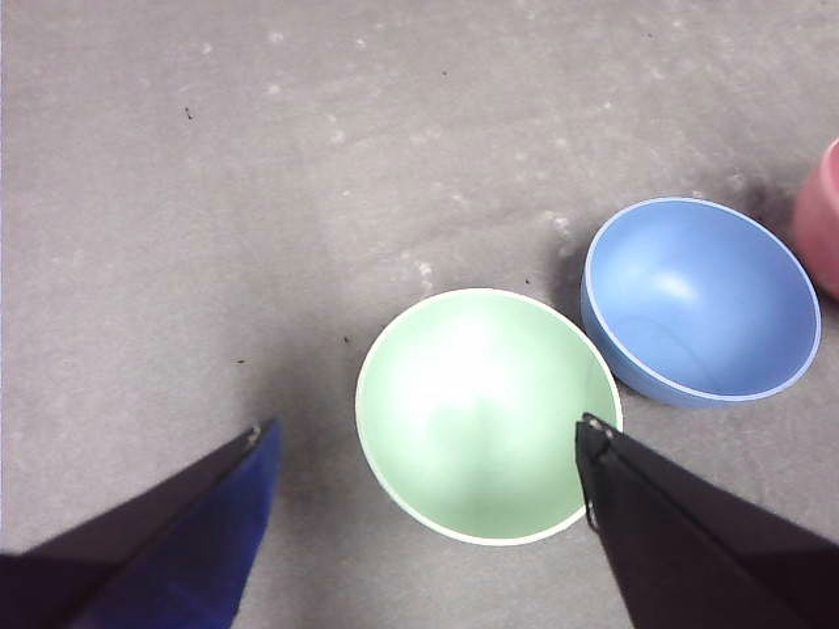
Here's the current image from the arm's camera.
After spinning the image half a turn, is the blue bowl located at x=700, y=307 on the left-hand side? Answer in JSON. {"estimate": "yes"}
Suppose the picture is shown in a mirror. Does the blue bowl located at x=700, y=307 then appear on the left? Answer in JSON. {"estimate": "yes"}
